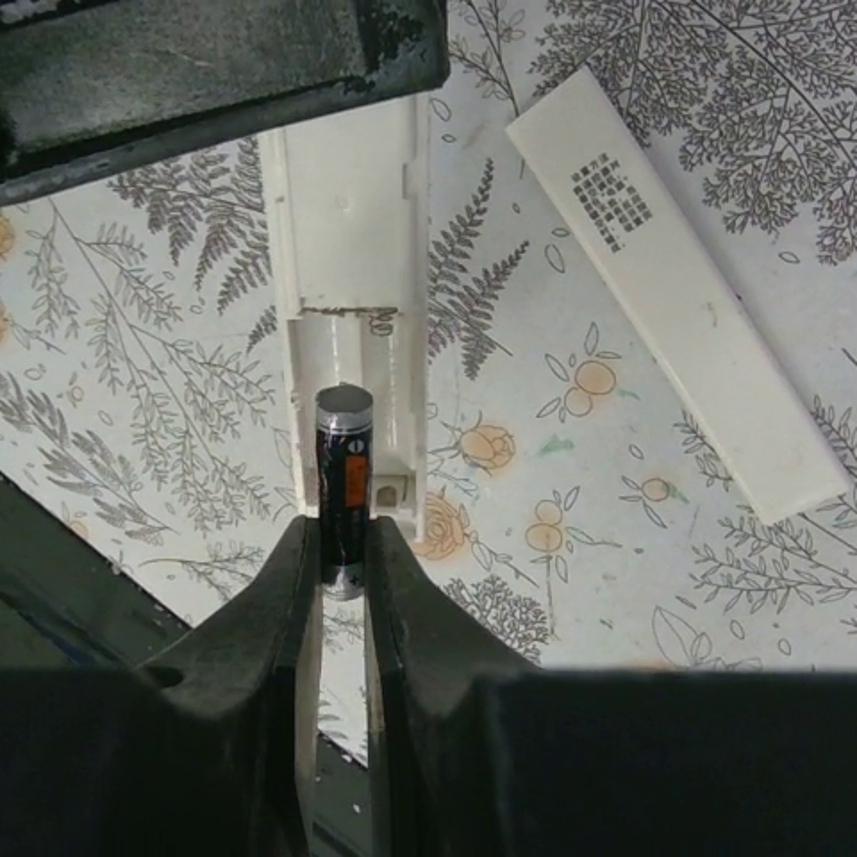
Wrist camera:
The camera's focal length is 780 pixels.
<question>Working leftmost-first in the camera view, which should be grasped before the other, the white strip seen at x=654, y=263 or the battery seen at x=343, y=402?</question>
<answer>the battery</answer>
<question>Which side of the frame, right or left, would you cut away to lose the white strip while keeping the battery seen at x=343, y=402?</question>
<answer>right</answer>
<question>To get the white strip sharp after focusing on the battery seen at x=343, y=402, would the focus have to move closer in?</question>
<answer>no</answer>
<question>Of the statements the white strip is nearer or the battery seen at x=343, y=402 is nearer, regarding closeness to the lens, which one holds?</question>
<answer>the battery is nearer</answer>
